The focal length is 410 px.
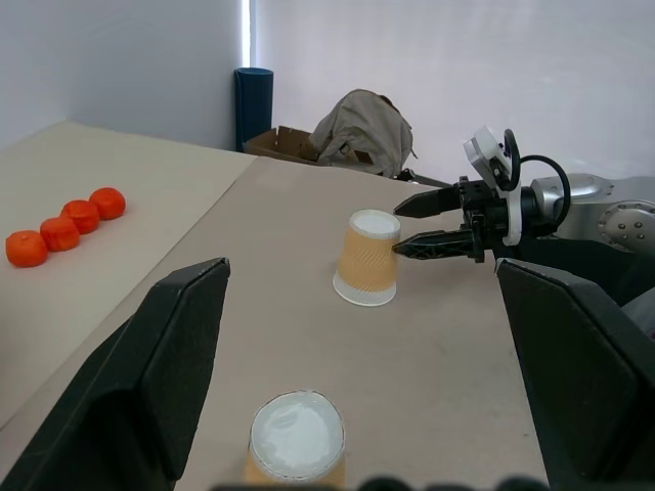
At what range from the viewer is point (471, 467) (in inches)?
11.64

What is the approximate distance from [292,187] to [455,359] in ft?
1.236

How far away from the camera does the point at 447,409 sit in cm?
33.6

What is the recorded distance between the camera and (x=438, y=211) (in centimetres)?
46.2

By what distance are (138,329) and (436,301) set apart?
41.4 cm

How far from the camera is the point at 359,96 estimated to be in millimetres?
1114

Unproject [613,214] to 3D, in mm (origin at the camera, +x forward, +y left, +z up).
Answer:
(366, -264, 28)

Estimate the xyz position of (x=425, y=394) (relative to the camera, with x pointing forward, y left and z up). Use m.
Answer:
(0.347, -0.086, -0.129)

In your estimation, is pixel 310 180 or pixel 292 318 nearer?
pixel 292 318

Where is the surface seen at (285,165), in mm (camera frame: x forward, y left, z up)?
(720, 73, 142)

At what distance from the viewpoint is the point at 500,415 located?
33.5 cm

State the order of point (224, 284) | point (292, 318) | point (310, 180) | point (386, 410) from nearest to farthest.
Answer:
point (224, 284) < point (386, 410) < point (292, 318) < point (310, 180)

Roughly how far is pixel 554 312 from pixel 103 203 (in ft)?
1.741

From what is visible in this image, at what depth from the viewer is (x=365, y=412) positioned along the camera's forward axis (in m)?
0.327

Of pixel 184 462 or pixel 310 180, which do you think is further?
pixel 310 180

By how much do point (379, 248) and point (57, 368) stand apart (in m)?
0.301

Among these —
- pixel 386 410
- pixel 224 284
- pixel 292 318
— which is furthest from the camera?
pixel 292 318

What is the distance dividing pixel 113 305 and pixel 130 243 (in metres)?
0.107

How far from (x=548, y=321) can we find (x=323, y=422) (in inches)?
6.82

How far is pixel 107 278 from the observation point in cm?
42.6

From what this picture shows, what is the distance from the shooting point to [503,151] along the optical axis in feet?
1.173

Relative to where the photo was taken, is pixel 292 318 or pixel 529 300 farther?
pixel 292 318

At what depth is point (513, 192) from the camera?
380 mm
